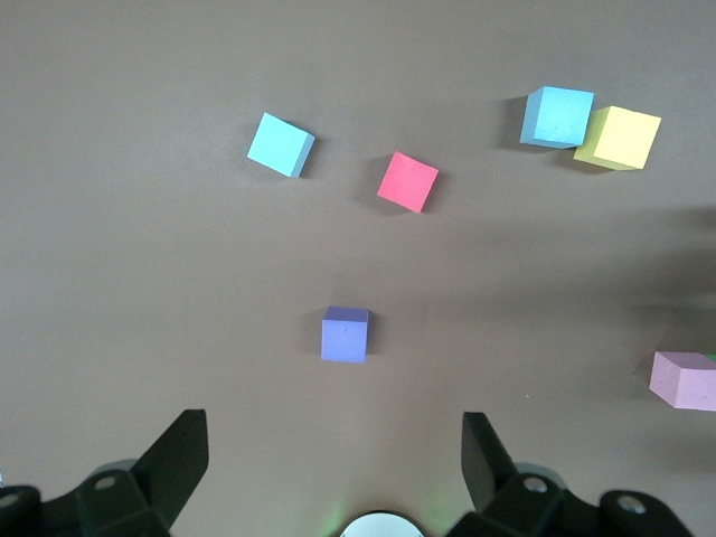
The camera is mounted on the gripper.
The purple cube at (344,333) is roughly 6.2 cm across.
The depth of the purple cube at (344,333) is 58.9 cm.
